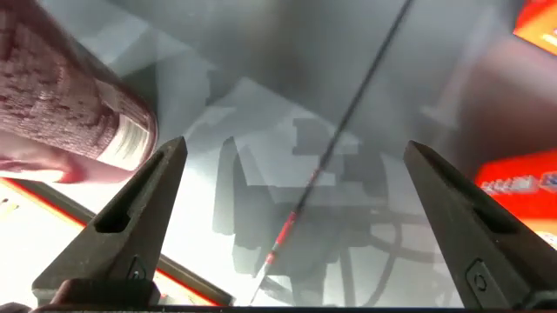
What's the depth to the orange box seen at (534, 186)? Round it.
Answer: Around 14 cm.
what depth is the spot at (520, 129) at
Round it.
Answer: Around 20 cm.
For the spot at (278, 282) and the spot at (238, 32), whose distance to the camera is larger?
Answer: The spot at (238, 32).
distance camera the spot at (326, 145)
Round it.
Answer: Around 19 cm.
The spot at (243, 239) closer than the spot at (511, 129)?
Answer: Yes.
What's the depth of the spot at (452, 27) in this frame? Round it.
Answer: Around 22 cm.
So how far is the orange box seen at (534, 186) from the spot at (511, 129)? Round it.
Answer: Around 8 cm.
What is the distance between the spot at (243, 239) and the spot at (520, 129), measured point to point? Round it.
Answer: Around 21 cm.
